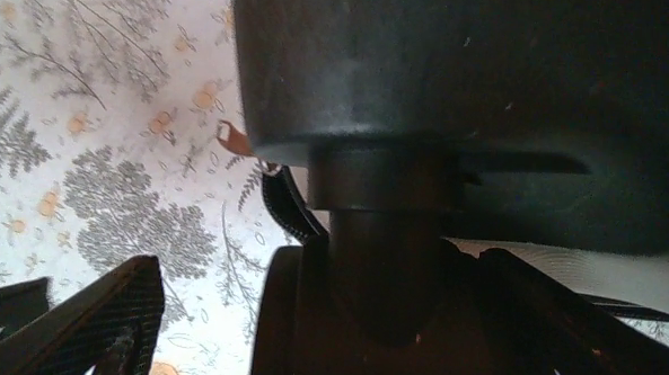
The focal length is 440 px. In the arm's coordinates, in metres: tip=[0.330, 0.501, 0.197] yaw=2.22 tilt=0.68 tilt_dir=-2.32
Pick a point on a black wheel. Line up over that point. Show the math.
Black wheel: at (319, 327)
Going straight down, the gripper lands at: (318, 273)
Gap right in the image ≈ 0.004 m
Gap up in the image ≈ -0.004 m
Image right, in the arm's axes = (cos(yaw), sin(yaw)) = (cos(2.22), sin(2.22)) = (-0.605, 0.797)
Image up, in the arm's axes = (-sin(yaw), cos(yaw)) = (-0.797, -0.605)
Move = gap right · image right + gap up · image up = 0.004 · (-0.605, 0.797) + (-0.004) · (-0.797, -0.605) = (0.001, 0.006) m
Target = tip + move = (0.330, 0.501) + (0.001, 0.006) = (0.331, 0.507) m
Distance to move = √(0.001² + 0.006²) = 0.006 m
Already lined up (within 0.02 m)? 0.006 < 0.02, so yes
